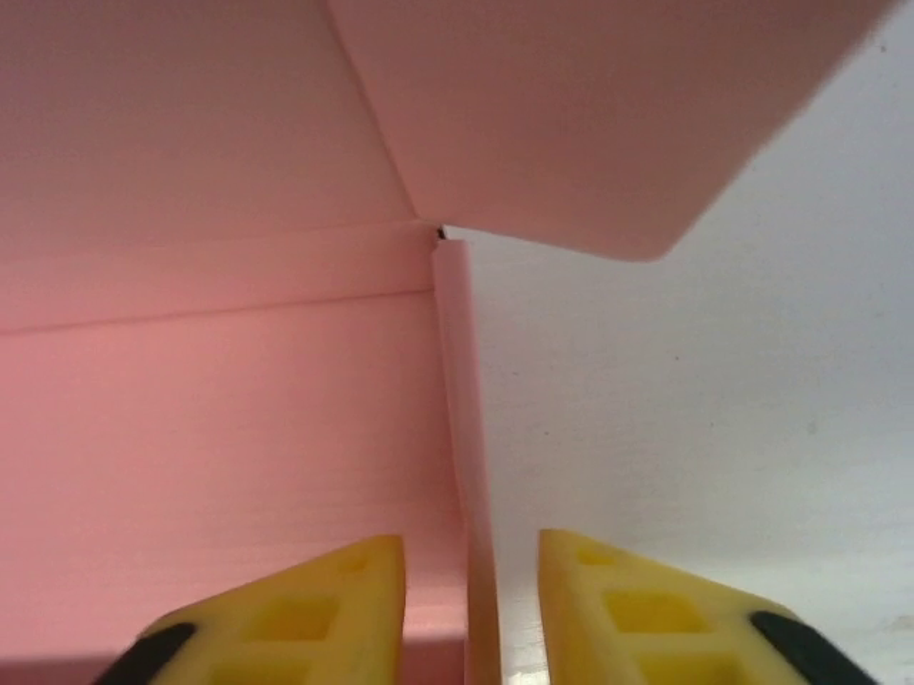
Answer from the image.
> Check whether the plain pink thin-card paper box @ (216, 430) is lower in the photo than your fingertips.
No.
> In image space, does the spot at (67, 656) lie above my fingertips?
No.
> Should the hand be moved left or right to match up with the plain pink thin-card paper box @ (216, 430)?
Left.
